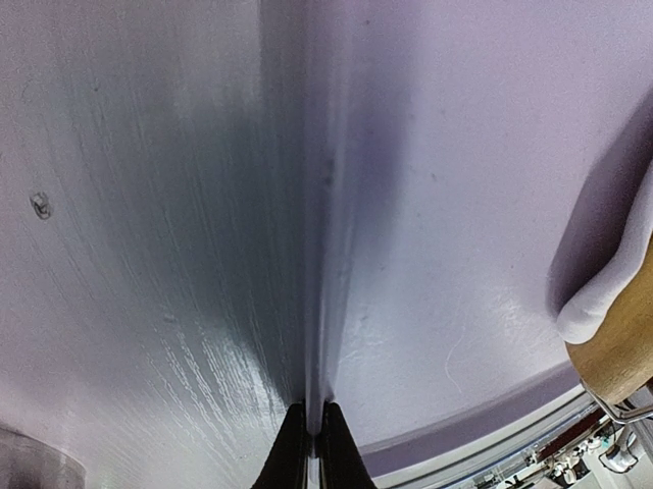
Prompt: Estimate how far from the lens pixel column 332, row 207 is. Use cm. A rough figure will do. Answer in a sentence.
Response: Pixel column 332, row 207 is at a depth of 5cm.

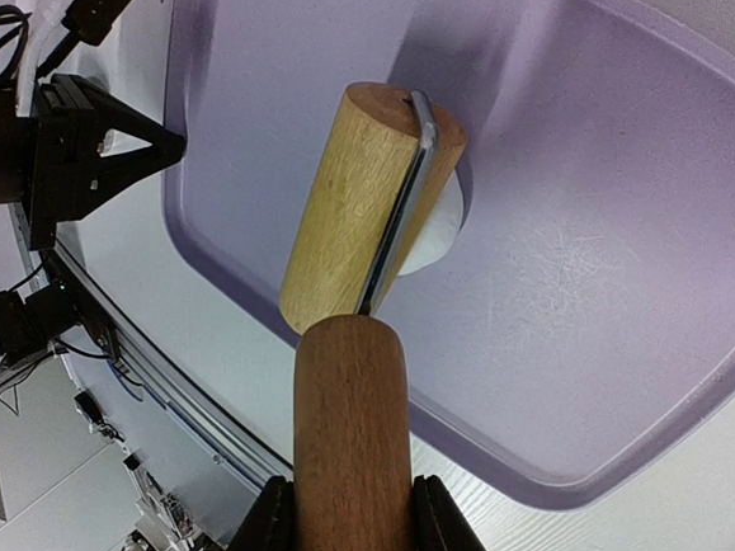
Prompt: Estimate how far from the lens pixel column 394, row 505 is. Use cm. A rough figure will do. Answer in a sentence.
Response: Pixel column 394, row 505 is at a depth of 8cm.

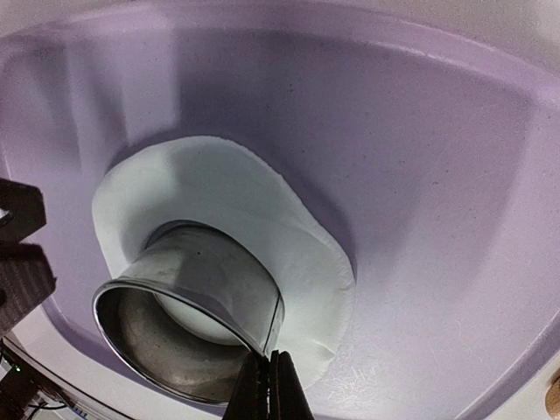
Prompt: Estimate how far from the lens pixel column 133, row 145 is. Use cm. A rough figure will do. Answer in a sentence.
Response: Pixel column 133, row 145 is at a depth of 10cm.

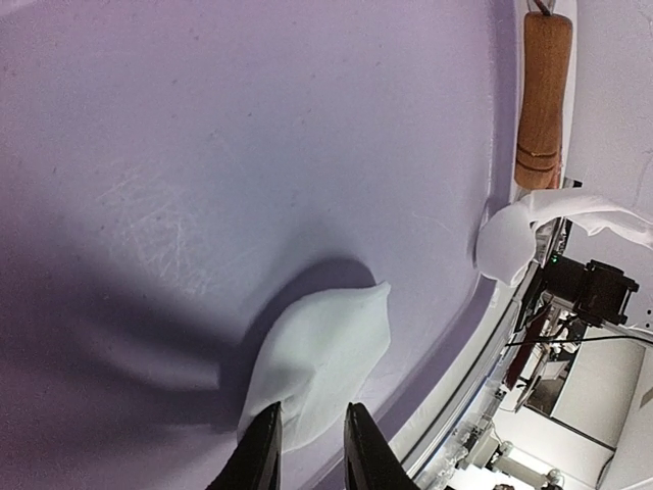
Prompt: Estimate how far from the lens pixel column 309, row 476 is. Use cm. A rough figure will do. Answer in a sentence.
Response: Pixel column 309, row 476 is at a depth of 14cm.

